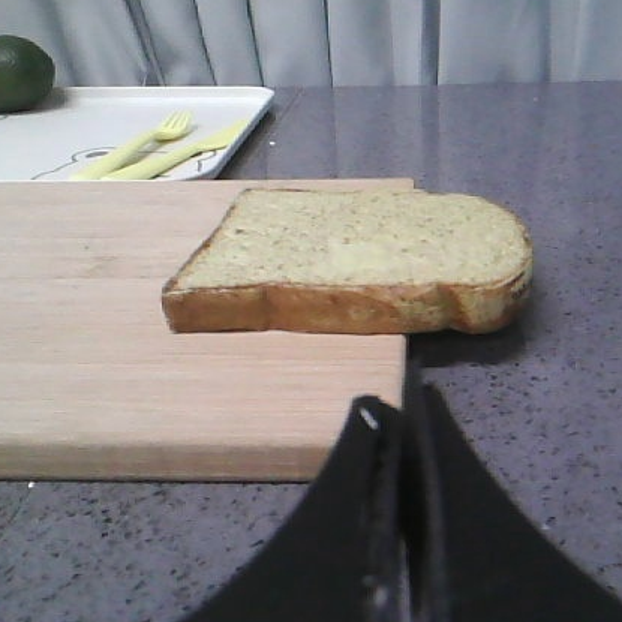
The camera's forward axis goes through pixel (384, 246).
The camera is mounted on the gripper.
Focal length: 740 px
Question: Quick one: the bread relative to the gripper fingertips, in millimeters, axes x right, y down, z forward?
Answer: -26, -25, 179

